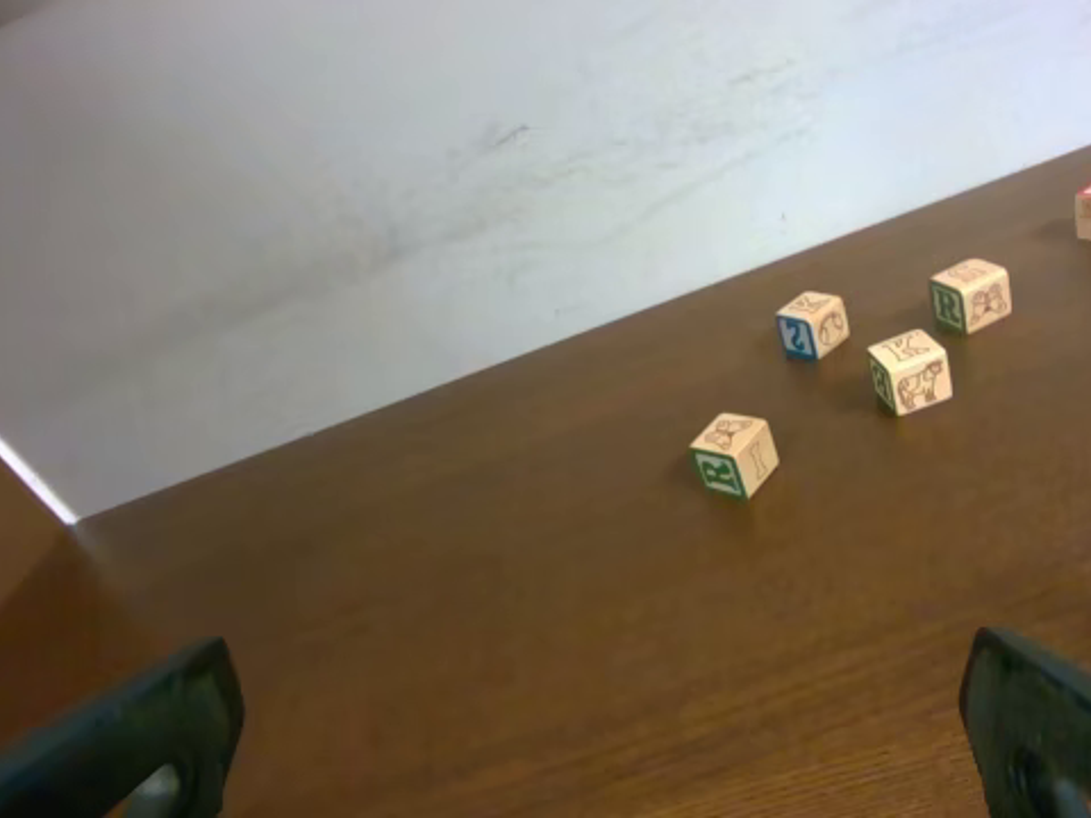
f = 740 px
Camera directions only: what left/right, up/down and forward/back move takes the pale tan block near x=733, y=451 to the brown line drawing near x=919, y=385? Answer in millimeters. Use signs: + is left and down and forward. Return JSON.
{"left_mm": -99, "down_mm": -33, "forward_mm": 14}
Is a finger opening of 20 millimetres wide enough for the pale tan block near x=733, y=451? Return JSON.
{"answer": false}
